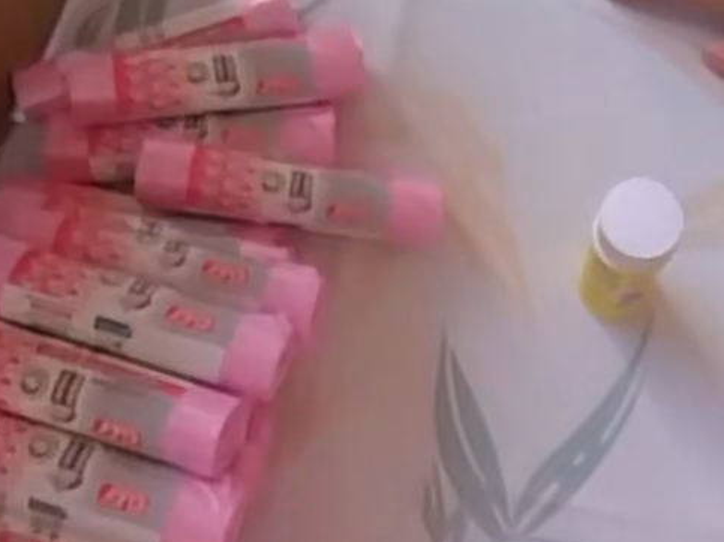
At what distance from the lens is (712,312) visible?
0.490 meters

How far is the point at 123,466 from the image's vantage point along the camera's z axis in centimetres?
40.6

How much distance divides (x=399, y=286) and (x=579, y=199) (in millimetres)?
86

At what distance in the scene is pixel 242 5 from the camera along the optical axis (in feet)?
1.696

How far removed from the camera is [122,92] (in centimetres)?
48.6

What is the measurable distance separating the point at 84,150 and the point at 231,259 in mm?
101

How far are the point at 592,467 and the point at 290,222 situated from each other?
156 mm

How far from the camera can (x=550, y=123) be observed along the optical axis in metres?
0.516

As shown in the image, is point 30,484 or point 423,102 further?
point 423,102

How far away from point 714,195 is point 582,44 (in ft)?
0.290

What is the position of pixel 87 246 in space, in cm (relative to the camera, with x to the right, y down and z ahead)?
(-9.9, -0.9, 44.4)

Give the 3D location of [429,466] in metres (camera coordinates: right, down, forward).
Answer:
(0.028, 0.079, 0.488)

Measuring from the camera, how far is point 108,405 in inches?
15.88

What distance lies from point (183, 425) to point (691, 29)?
27.6 centimetres

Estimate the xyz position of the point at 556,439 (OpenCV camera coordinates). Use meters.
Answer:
(0.078, 0.068, 0.481)

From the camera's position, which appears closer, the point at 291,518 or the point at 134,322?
the point at 134,322

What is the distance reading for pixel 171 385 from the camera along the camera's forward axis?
1.352ft

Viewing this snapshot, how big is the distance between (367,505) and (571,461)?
8.3 centimetres

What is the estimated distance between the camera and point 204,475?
15.90 inches

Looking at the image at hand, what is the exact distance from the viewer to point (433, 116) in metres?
0.522

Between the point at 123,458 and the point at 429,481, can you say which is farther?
the point at 429,481
